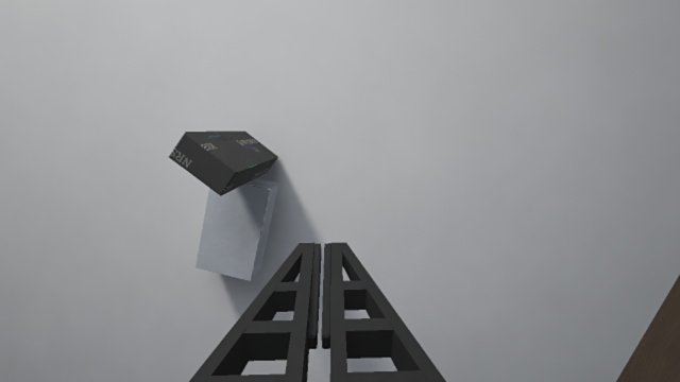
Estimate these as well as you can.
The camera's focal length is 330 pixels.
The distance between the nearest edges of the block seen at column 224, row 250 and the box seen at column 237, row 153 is 0.005 m.
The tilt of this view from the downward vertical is 11 deg.
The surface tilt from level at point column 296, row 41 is 0 deg.
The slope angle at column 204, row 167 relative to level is 0 deg.
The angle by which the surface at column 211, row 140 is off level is 90 deg.
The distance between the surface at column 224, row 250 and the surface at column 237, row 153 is 0.080 m.
